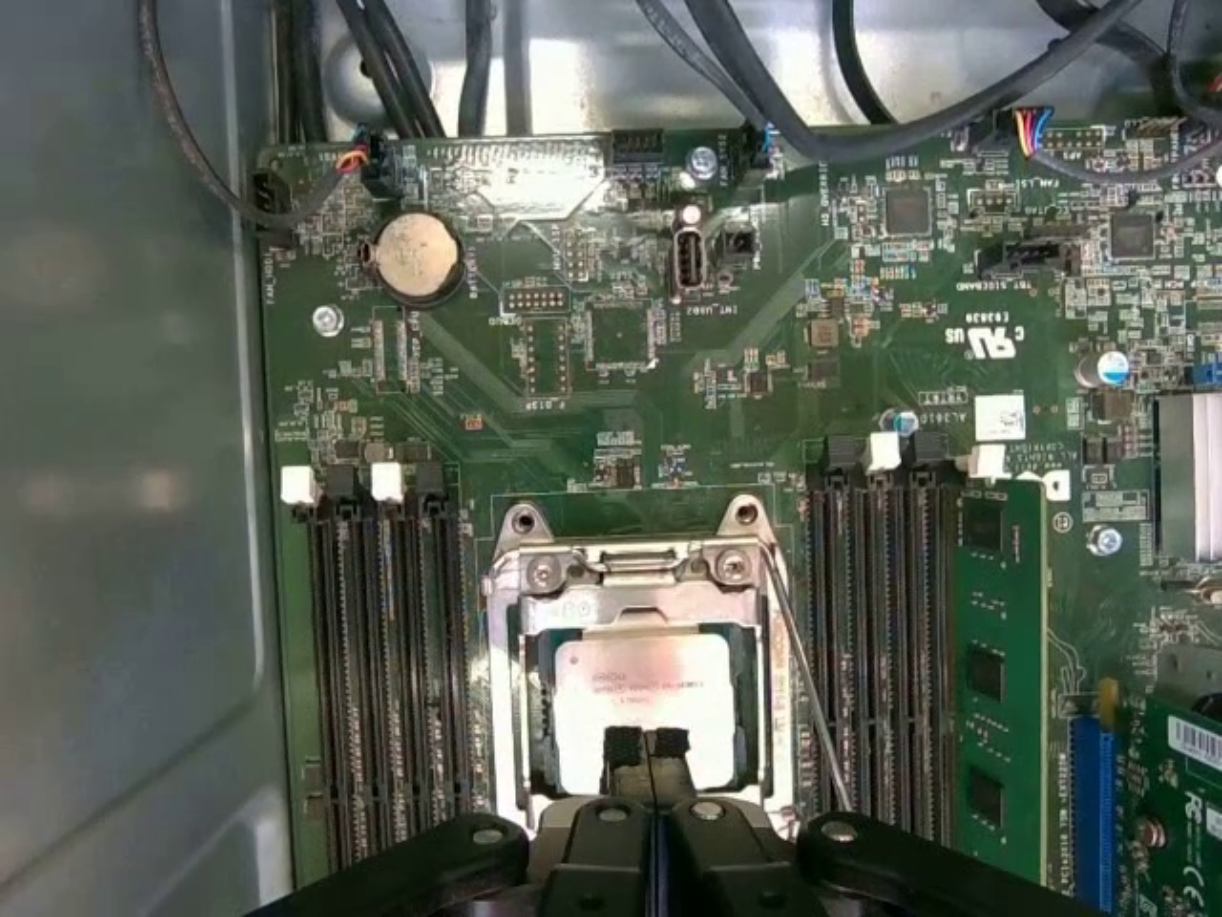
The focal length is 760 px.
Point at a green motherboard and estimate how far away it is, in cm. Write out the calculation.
Position in the image: (902, 381)
Opposite edges: (277, 522), (1209, 522)
Span in pixels = 1209 − 277 = 932 px
True span ≈ 22.9 cm
Depth = focal length × true span / span in pixels = 760 × 22.9 / 932 = 18.7 cm
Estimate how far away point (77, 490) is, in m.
0.12
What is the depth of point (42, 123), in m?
0.12
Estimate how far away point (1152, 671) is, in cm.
19.5
